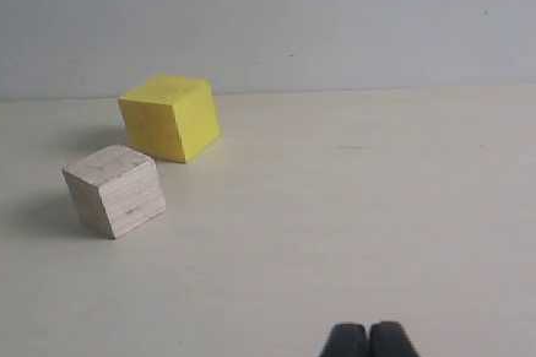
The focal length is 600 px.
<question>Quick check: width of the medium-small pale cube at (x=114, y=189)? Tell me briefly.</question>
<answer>7.1cm wide.</answer>
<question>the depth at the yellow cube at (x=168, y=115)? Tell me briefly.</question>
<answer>54.5cm or so.</answer>
